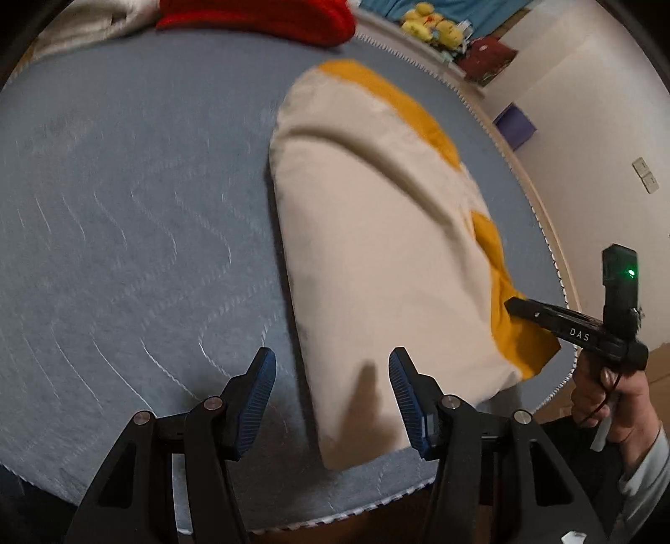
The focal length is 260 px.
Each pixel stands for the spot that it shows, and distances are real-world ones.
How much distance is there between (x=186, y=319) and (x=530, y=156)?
1620mm

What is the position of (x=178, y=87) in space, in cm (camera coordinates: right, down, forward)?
(-21.3, -26.9, 22.6)

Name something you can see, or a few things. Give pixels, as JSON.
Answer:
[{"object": "garment", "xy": [369, 234]}]

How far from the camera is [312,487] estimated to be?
0.162 metres

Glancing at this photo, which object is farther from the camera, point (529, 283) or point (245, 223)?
point (529, 283)

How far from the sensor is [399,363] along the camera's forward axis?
0.338 ft

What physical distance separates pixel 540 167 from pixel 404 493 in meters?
1.532

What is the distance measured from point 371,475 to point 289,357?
5.42 inches

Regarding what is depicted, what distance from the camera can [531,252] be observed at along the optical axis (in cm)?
58.3

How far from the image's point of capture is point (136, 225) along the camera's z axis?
173mm

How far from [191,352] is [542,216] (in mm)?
1052

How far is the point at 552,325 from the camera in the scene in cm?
20.7

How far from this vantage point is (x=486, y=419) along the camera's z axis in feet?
0.217

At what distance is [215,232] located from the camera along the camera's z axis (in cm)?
20.7

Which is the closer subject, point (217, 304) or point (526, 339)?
point (217, 304)

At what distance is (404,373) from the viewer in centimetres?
9.5

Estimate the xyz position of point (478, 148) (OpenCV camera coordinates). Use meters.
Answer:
(0.501, -0.468, 0.697)

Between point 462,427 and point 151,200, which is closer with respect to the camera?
point 462,427
